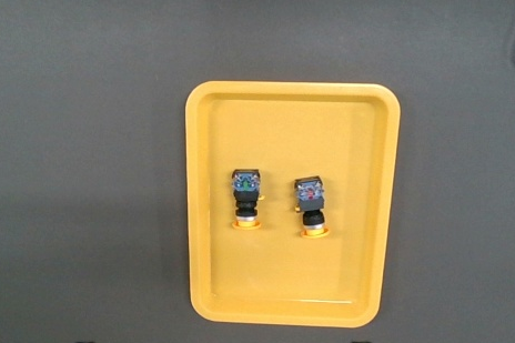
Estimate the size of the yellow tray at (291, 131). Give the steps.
Real size ≈ 33.0 cm
Edge pixels: (288, 323), (293, 83)
Size in the image = √((293 − 288)² + (323 − 83)²) = 240 px
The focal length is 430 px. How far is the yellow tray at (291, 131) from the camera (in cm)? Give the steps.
Distance = focal length × real size ÷ size in the image = 430 × 33.0 ÷ 240 = 59.1 cm
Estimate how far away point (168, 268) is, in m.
0.636
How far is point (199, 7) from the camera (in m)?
0.536
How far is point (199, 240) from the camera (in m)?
0.592
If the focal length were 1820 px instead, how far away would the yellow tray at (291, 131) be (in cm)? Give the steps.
Distance = focal length × real size ÷ size in the image = 1820 × 33.0 ÷ 240 = 250.2 cm
